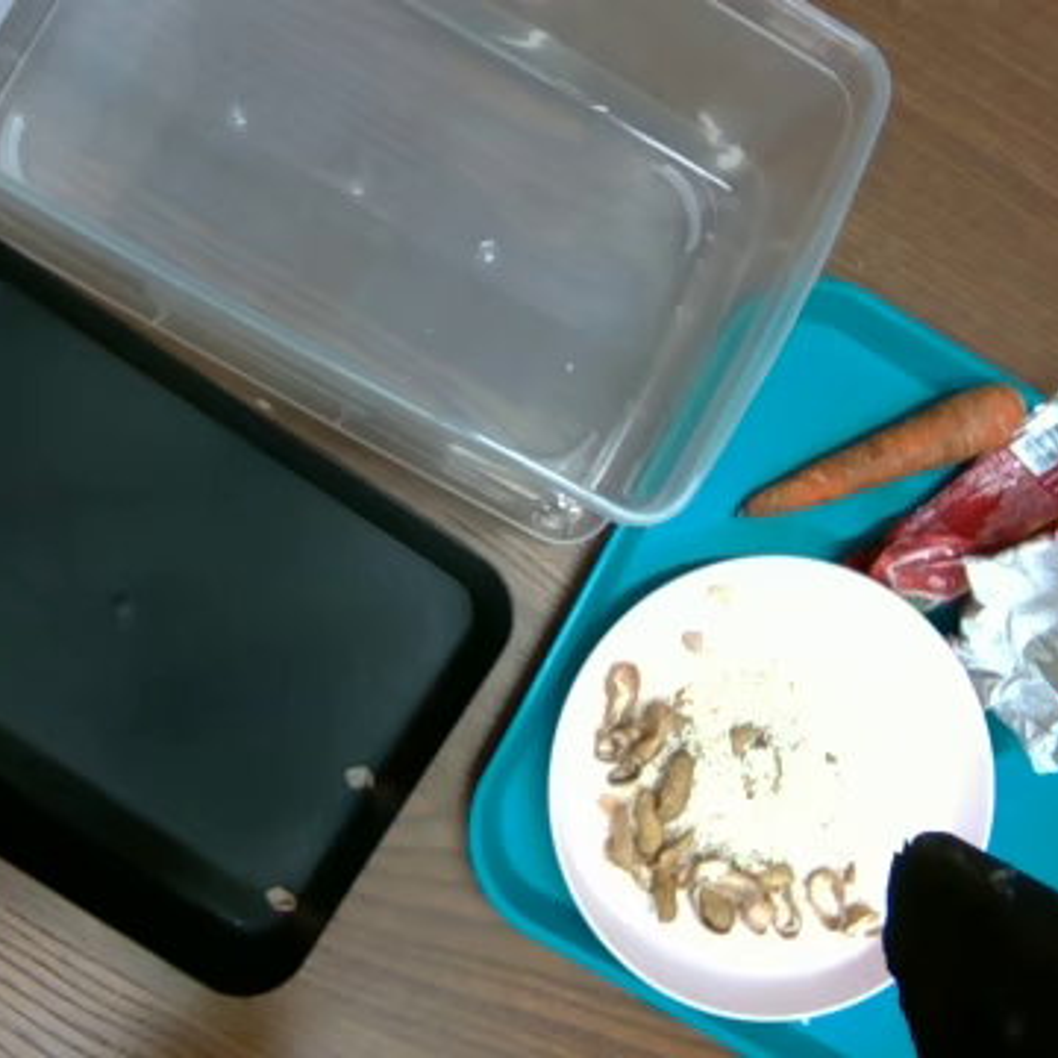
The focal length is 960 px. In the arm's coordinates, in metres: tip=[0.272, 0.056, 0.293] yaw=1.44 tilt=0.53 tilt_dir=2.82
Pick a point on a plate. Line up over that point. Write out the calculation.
Plate: pixel (786, 780)
Where the gripper would land: (354, 660)
Offset right in the image ~ 0.178 m
Offset up in the image ~ -0.048 m
Image right, in the arm's axes = (cos(yaw), sin(yaw)) = (cos(1.44), sin(1.44)) = (0.130, 0.991)
Image up, in the arm's axes = (-sin(yaw), cos(yaw)) = (-0.991, 0.130)
Move = offset right * image right + offset up * image up = 0.178 * (0.130, 0.991) + (-0.048) * (-0.991, 0.130) = (0.071, 0.170) m
Goal = tip + move = (0.272, 0.056) + (0.071, 0.170) = (0.343, 0.226) m
Length of the move = sqrt(0.071**2 + 0.170**2) = 0.184 m
Lined up before the move (within 0.02 m)? 0.184 >= 0.02, so no
